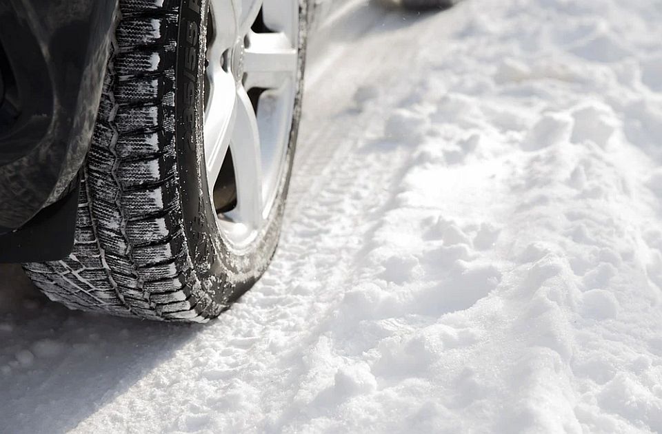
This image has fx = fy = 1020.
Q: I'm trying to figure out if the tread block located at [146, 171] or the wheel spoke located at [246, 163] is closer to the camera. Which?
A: tread block
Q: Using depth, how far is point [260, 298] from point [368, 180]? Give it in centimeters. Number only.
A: 30.8
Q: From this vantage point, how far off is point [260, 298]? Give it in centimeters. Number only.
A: 109.6
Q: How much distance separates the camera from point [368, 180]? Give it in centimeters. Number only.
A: 134.1
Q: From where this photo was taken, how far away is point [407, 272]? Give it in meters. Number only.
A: 1.075
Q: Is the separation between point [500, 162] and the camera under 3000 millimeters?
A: Yes.
